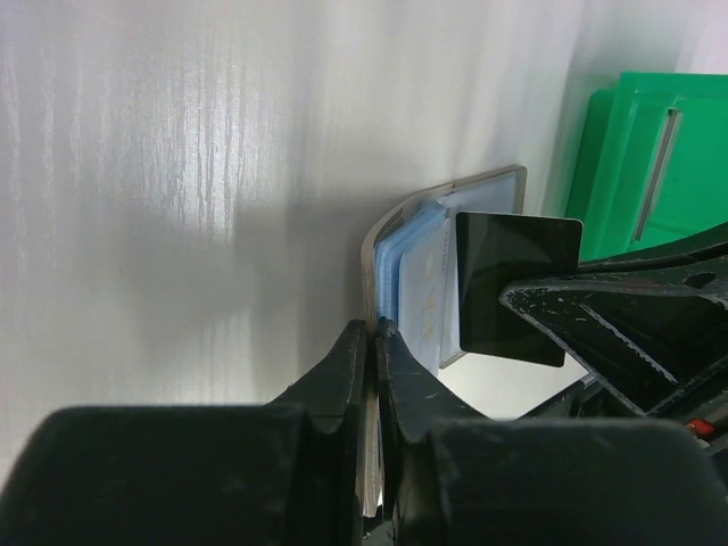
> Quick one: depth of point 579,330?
20.0 cm.
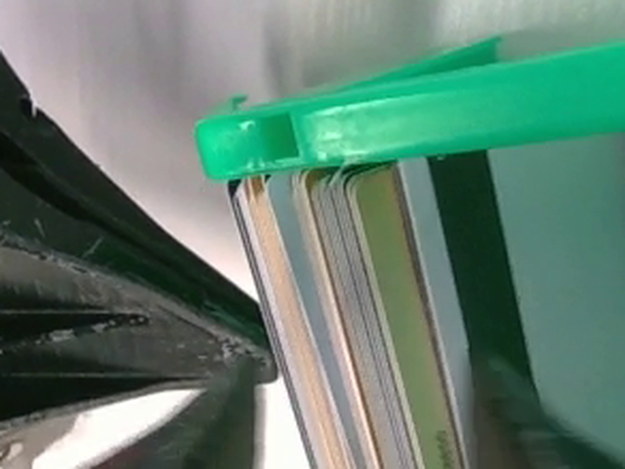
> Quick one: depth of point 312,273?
15.0 cm.
